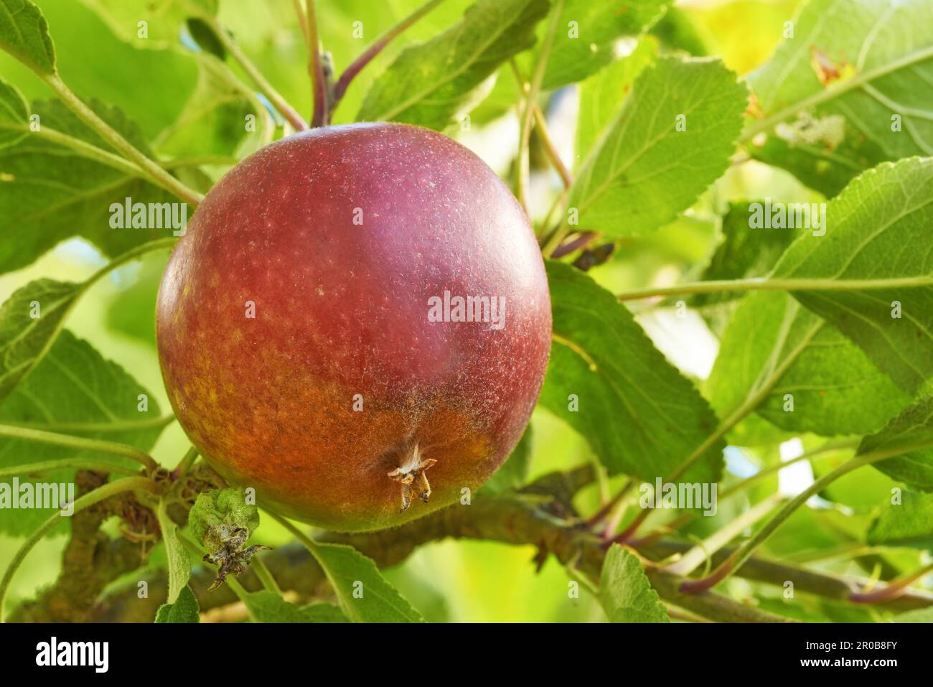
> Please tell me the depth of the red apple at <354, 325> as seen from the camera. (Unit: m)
0.252 m
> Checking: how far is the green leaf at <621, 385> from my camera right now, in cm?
33.9 cm
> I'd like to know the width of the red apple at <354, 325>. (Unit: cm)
6.8 cm
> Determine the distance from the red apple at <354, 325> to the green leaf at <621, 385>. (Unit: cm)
10.3 cm
